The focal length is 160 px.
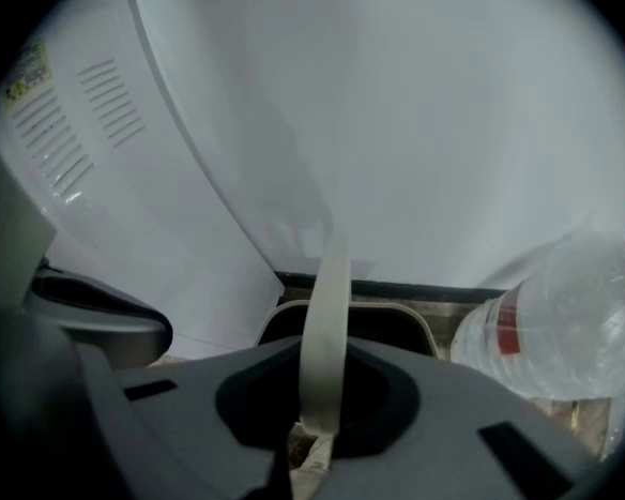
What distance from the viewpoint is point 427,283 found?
1.231 feet

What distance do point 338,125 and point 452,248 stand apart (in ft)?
0.986

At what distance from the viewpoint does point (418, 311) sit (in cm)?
43.7

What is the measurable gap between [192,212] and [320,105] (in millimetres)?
240

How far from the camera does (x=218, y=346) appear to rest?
0.930ft

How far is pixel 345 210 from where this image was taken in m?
0.262

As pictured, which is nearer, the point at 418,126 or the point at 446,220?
the point at 418,126

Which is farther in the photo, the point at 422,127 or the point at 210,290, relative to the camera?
the point at 210,290

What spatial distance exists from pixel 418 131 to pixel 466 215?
16.0 centimetres

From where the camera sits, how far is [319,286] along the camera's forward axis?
98 millimetres

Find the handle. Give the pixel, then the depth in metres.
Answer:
(325, 326), 0.079 metres

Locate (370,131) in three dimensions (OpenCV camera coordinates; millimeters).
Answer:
(66, -138, 157)

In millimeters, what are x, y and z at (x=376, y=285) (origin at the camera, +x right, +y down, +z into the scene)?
(182, 101, 436)

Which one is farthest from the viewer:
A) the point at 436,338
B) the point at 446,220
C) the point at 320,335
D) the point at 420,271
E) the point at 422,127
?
the point at 436,338

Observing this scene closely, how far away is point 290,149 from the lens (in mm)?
198

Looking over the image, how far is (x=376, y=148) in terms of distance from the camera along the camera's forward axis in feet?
0.562

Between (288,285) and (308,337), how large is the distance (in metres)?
0.498

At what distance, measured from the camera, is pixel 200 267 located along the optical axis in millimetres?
251
